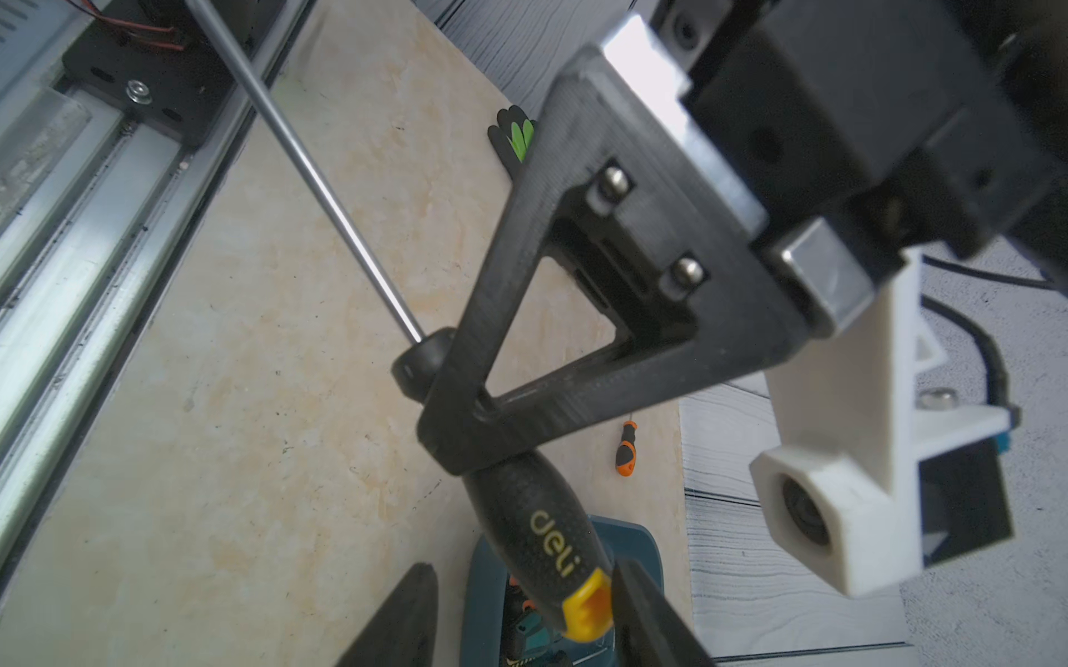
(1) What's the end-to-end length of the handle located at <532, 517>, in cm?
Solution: I'd guess 5 cm.
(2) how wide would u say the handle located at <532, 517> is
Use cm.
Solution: 2 cm wide.
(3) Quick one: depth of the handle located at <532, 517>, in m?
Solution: Around 0.09 m.
